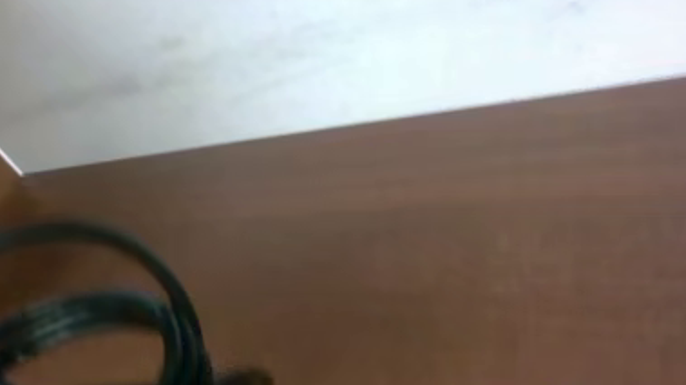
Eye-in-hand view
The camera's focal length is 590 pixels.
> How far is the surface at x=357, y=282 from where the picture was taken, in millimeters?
569
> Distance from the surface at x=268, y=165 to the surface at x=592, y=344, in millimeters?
442
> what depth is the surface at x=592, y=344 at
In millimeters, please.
451
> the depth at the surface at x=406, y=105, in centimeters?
71.7
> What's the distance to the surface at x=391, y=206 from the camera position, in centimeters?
62.7
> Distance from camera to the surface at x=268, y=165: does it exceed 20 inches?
yes
